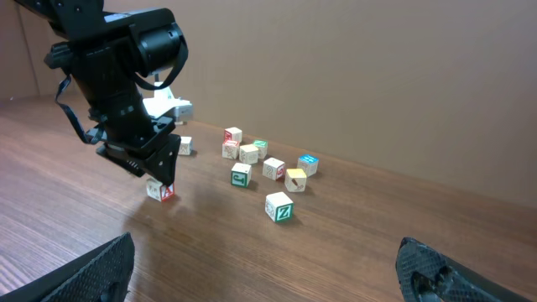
How far is the letter-A cube at (x=278, y=205) from where the fingertips are?

30.0 centimetres.

How far away along the pointing direction is the pale wooden cube at (x=273, y=164) from the gripper fingertips?

37.5 centimetres.

how far sideways is the pale wooden cube at (x=273, y=164) from the tool tip

1.0 centimetres right.

